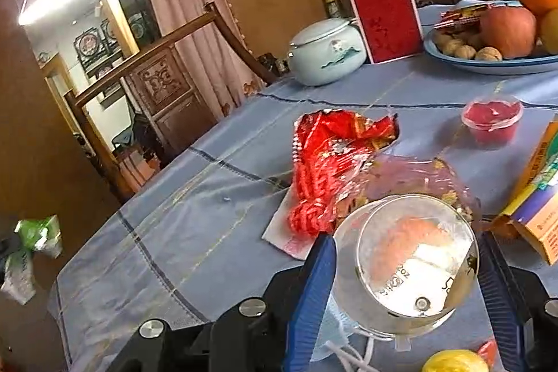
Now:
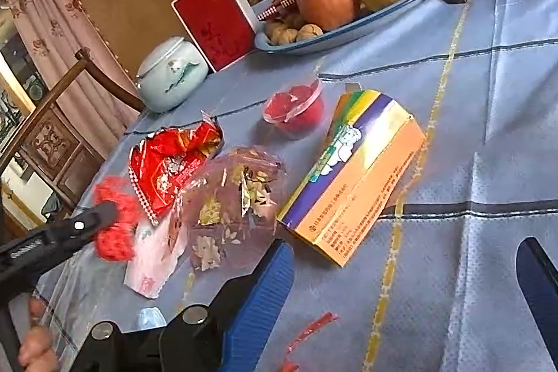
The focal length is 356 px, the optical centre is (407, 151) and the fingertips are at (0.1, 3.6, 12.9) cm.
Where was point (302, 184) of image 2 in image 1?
[528, 189]
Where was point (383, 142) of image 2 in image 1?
out of view
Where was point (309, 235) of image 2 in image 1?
[537, 232]
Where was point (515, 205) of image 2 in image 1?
out of view
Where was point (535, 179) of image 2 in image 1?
out of view
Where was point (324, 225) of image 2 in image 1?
[548, 227]
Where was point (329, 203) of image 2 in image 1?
[553, 210]
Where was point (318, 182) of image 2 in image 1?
[546, 190]
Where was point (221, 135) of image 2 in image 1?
[396, 129]
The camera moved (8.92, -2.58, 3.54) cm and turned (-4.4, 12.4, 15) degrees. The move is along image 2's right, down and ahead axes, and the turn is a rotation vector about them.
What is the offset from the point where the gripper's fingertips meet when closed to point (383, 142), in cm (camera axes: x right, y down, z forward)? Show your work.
Same point in image 1: out of view, so can't triangulate
Estimated depth ≈ 20.9 cm
Right of the camera = (x - centre x) · depth / focal length = (383 - 407) · 20.9 / 356 = -1.4 cm
Down from the camera = (y - centre y) · depth / focal length = (142 - 151) · 20.9 / 356 = -0.5 cm
From the fingertips = (right, down, depth) - fingertips = (-1.4, -0.5, 20.9) - (0.1, 3.6, 12.9) = (-1.5, -4.1, 8.0) cm
Is that point where the fingertips would close? no
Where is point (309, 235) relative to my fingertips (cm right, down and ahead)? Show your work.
Same point in image 1: (537, 232)
Lens distortion: too large to triangulate
Estimated depth ≈ 17.2 cm
Right of the camera ≈ -5.0 cm
Down from the camera ≈ 4.2 cm
From the fingertips = (right, down, depth) - fingertips = (-5.0, 4.2, 17.2) - (0.1, 3.6, 12.9) = (-5.1, 0.6, 4.3) cm
Is that point where the fingertips would close? no
